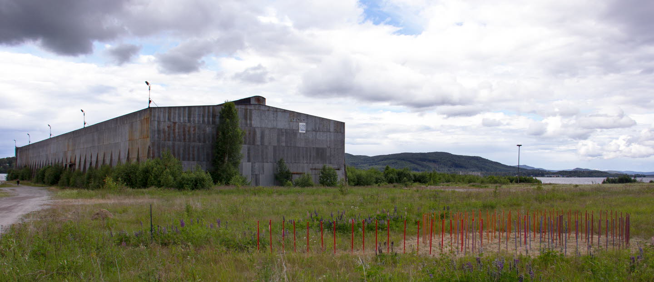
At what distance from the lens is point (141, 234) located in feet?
36.5

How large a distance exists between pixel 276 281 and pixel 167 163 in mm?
31560

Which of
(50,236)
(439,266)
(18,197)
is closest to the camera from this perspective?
(439,266)

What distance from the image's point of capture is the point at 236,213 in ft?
56.6

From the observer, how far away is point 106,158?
44781 mm

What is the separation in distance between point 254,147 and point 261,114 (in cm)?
356

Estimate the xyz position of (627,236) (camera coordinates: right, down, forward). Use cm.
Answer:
(786, 250, 1073)

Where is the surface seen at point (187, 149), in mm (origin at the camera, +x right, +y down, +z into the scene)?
(-13040, 787, 38438)

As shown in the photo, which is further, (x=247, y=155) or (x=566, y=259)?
(x=247, y=155)

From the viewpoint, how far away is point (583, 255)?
9.15 meters

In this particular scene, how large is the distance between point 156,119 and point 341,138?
19.7m

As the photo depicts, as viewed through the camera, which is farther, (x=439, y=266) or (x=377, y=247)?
(x=377, y=247)

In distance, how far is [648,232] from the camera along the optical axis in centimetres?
1277

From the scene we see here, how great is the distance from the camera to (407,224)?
15.2m

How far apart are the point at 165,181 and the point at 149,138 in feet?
16.8

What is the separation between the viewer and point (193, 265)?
8008mm

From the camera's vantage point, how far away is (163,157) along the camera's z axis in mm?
35562

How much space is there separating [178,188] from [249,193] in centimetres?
768

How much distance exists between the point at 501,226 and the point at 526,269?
7.26 m

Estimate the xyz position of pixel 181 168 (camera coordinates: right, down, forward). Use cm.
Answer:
(-1307, 252, 3697)

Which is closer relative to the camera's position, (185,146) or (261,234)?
(261,234)

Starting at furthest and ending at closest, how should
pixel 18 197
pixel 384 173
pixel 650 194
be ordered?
1. pixel 384 173
2. pixel 18 197
3. pixel 650 194

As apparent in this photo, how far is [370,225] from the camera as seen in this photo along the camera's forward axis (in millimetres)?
14078
